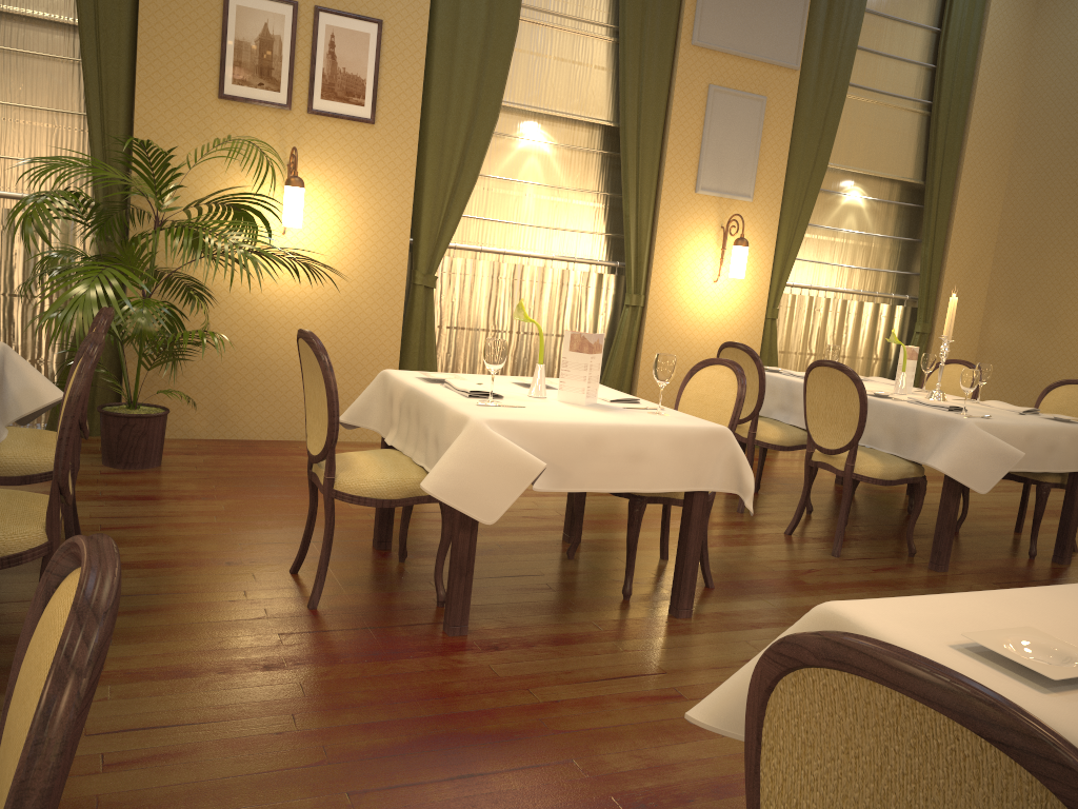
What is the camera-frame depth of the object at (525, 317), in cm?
360.9
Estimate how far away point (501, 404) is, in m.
3.30
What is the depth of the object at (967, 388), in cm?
464.5
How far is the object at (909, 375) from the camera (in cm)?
546.2
